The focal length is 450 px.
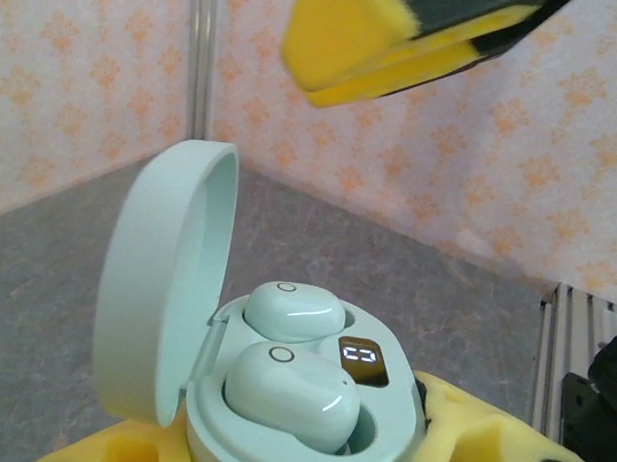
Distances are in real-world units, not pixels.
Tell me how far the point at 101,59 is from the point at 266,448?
2.473 ft

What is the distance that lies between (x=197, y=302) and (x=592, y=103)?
0.686 metres

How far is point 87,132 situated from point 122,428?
0.740 metres

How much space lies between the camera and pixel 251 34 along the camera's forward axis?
803 mm

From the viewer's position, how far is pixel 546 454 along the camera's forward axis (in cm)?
6.2

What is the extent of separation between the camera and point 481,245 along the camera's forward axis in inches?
30.21

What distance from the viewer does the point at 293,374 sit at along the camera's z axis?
0.066 m

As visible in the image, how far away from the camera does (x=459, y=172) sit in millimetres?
735

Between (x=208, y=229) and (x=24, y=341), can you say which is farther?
(x=24, y=341)

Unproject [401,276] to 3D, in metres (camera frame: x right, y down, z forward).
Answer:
(0.136, 0.067, 0.663)

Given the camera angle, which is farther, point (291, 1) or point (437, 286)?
point (291, 1)

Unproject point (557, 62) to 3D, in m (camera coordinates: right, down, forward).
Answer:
(0.334, -0.225, 0.615)

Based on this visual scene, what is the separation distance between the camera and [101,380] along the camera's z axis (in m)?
0.052

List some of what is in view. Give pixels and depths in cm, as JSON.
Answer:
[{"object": "case", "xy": [278, 445], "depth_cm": 6.0}]

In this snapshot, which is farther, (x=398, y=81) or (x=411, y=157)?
(x=411, y=157)

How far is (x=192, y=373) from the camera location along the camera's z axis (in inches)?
2.92

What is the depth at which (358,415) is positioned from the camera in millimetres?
71

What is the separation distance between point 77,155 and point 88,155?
0.83 inches
